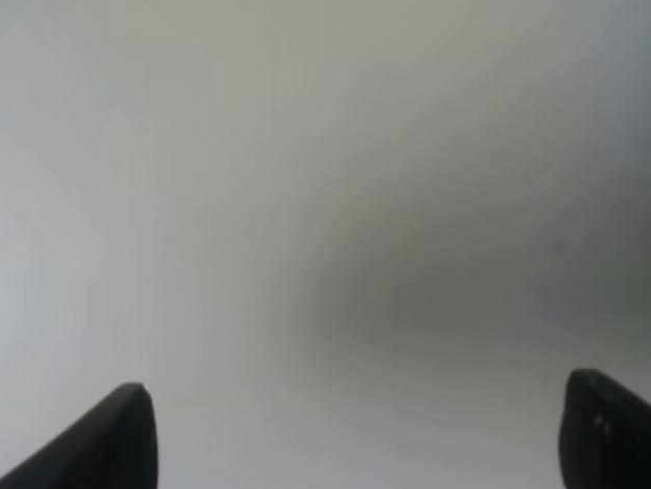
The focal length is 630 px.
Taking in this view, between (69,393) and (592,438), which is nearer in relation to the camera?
(592,438)

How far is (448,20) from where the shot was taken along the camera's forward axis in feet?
0.506

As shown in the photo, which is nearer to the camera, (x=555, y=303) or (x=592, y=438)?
(x=592, y=438)

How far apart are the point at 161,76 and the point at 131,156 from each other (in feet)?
0.073

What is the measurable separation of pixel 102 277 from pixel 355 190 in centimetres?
7.3

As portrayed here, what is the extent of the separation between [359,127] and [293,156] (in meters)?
0.019

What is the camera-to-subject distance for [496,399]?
175 millimetres

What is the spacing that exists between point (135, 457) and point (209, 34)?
0.338 feet

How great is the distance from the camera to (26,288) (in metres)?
0.173

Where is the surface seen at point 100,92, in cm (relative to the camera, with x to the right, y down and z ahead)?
(-5.7, -3.9, 16.2)

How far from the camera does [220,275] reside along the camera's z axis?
17.2cm

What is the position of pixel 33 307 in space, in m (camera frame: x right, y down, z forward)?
(-0.080, 0.017, 0.174)

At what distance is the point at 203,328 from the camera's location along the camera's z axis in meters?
0.175

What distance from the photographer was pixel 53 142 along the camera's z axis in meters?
0.165

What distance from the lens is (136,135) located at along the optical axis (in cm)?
16.5

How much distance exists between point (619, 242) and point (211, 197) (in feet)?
0.361

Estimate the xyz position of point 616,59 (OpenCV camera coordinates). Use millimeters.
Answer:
(72, -46, 156)

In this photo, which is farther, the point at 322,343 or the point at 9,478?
the point at 322,343

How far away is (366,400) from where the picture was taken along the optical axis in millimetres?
175

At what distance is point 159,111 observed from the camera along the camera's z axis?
164 millimetres

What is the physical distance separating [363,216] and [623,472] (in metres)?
0.087
